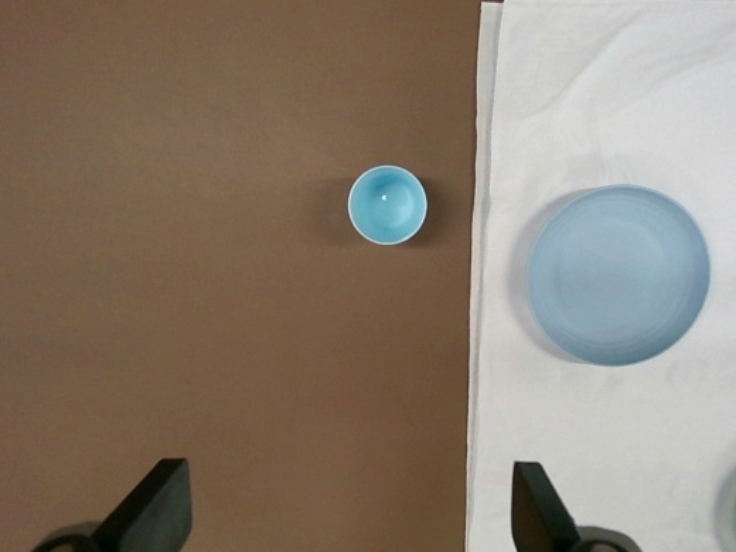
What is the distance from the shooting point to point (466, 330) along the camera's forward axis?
62.7cm

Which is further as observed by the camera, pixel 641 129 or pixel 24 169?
pixel 24 169

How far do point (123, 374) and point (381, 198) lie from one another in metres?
0.374

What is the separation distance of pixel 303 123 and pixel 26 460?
537 millimetres

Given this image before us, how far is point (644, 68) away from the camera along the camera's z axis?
57.8cm

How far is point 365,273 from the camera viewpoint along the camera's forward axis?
0.630m

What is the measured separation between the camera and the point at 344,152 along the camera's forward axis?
61.6 cm

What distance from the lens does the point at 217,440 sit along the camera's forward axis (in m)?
0.664

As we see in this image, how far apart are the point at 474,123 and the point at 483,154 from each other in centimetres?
3.5

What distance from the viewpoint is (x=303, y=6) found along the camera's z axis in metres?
0.599

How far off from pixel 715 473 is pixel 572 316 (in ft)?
0.849

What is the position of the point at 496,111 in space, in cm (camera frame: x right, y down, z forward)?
(14.0, -17.9, 59.6)

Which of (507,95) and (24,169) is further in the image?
(24,169)

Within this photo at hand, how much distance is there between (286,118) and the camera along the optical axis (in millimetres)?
616

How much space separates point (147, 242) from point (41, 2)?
28.5 centimetres

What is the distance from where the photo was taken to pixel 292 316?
0.641 metres

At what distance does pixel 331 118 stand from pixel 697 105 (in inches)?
15.58

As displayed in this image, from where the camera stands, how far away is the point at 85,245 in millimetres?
648

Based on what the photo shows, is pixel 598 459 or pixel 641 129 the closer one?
pixel 641 129

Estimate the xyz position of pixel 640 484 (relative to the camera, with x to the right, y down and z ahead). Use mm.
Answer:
(322, 247, 630)

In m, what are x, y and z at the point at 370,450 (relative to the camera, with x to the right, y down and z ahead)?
(0.003, 0.209, 0.652)
